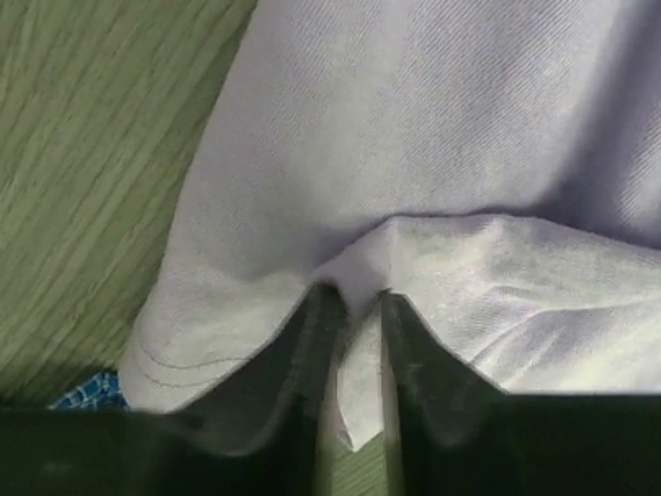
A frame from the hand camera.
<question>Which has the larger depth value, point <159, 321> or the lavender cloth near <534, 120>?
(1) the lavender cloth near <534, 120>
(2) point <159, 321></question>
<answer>2</answer>
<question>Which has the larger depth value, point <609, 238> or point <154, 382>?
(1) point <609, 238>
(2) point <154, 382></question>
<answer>2</answer>
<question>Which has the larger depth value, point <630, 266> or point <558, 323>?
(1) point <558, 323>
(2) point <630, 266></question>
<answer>1</answer>
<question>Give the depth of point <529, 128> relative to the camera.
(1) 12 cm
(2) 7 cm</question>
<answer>1</answer>
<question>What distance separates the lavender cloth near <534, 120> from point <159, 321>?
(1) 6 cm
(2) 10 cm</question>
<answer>2</answer>
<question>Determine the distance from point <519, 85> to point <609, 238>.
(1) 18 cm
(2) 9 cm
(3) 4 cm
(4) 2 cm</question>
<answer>3</answer>
